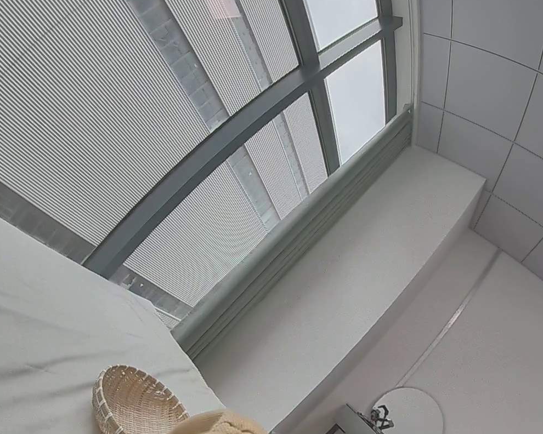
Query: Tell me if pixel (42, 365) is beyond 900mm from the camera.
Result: No
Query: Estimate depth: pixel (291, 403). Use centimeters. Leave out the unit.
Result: 161.7
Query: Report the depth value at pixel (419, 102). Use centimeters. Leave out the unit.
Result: 230.1
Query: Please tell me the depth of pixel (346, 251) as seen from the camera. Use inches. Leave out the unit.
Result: 85.8
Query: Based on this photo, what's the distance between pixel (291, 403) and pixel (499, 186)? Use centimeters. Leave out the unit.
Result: 248.0
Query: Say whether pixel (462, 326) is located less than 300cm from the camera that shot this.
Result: Yes
